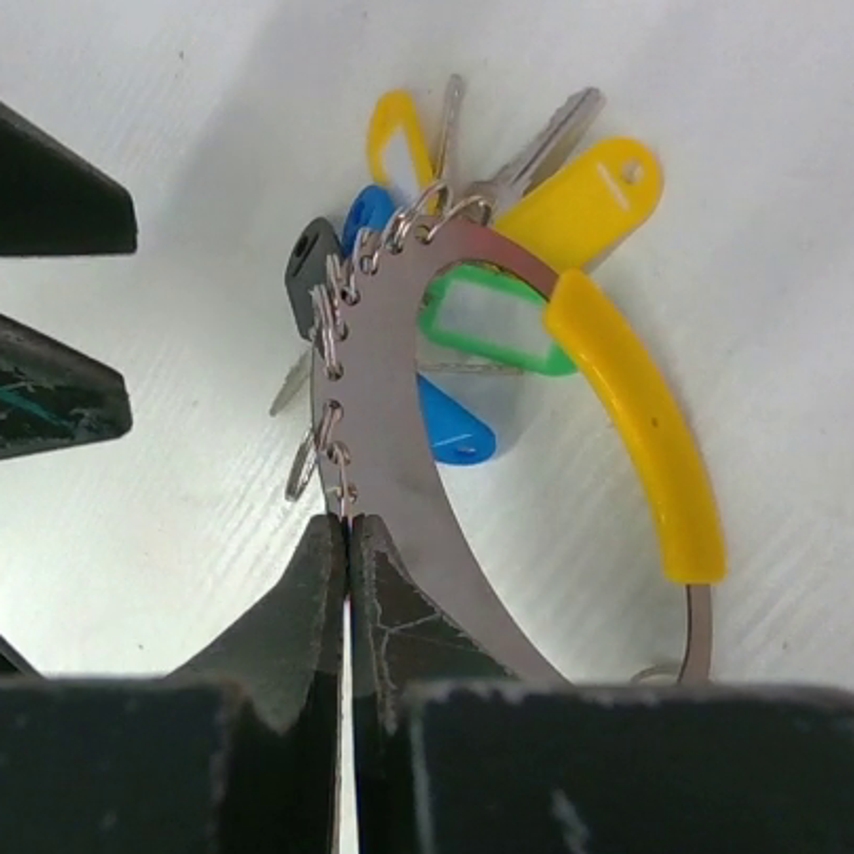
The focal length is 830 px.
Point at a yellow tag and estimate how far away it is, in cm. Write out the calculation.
Pixel: (602, 197)
Edges: (528, 250), (654, 158)
Span in the image = sqrt((654 - 528)^2 + (250 - 158)^2) = 156 px
True span ≈ 3.8 cm
Distance from the camera = focal length * true span / span in the image = 830 * 3.8 / 156 = 20.2 cm
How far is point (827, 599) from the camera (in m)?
0.192
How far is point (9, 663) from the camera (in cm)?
27.3
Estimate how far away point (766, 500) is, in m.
0.195
